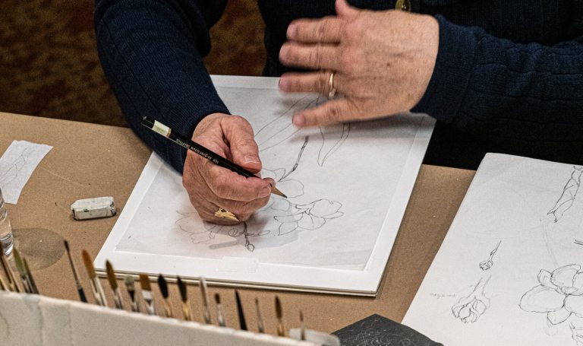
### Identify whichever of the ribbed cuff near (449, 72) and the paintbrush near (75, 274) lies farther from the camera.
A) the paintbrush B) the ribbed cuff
B

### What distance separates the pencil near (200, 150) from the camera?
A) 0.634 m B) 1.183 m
B

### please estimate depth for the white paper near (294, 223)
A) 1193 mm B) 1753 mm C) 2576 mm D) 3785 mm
A

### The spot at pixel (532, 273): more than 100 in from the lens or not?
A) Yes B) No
B

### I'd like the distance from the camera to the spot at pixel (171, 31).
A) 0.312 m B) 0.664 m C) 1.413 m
C

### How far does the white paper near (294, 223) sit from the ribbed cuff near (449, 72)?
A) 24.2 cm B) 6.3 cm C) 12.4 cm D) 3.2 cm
A

